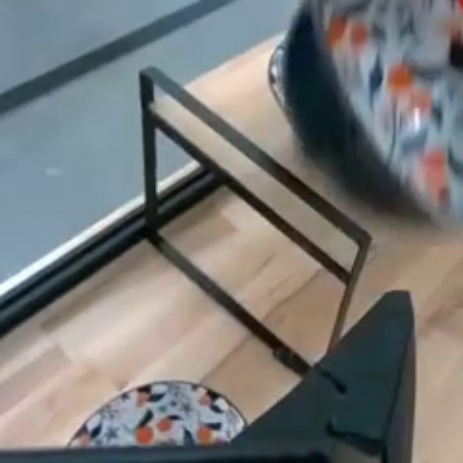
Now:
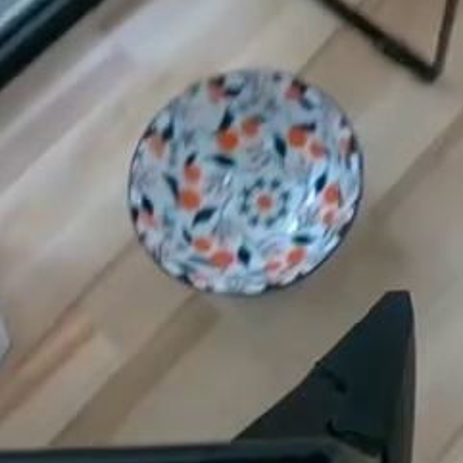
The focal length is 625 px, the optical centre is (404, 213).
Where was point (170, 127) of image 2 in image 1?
[98, 426]
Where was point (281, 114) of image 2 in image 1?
[193, 415]
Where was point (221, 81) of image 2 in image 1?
[148, 389]
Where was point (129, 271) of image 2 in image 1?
out of view
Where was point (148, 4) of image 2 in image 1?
[90, 309]
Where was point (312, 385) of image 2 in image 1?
on the gripper
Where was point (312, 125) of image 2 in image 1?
[217, 425]
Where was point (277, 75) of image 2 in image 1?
[195, 386]
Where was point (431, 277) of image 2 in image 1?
out of view
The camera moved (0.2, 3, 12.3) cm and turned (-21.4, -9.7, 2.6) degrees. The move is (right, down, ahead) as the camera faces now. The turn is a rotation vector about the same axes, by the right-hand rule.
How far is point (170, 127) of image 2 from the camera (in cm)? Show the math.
Same point in image 1: (98, 426)
Lens distortion: small
Corrected for the turn = (98, 426) rotated by (21.4, 9.7, -2.6) degrees = (237, 189)
Parallax in x = 237 - 170 = 67 px
Pixels from centre = 237 - 404 = -167 px
Depth = (focal length · move right - pixels from centre · move ahead) / parallax = (625 · 0.2 - (-167) · 12.3) / 67 = (125 - (-2054.1)) / 67 = 2179.1 / 67 = 32.5 cm
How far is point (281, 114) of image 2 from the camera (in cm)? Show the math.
Same point in image 1: (193, 415)
Lens distortion: small
Corrected for the turn = (193, 415) rotated by (21.4, 9.7, -2.6) degrees = (317, 178)
Parallax in y = 178 - 114 = 64 px
Pixels from centre = 178 - 213 = -35 px
Depth = (focal length · move down - pixels from centre · move ahead) / parallax = (625 · 3 - (-35) · 12.3) / 64 = (1875 - (-430.5)) / 64 = 2305.5 / 64 = 36.0 cm
